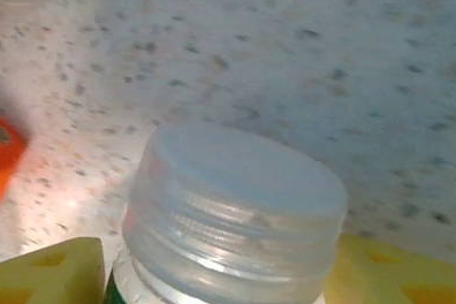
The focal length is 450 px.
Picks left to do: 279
I'm curious how wide the white cap seen at (234,209) is. (Unit: mm) Roughly is fine.
=> 38
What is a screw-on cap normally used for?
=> It closes a container so the contents don't spill out.
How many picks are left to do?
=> 279 picks
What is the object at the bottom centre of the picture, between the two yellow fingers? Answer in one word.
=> Bottle
From where this photo was taken, how far away is the white cap seen at (234,209)? (Unit: mm) Roughly is fine.
=> 73
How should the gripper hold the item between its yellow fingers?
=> Grip it evenly on both sides, firmly enough not to slip but without crushing it.
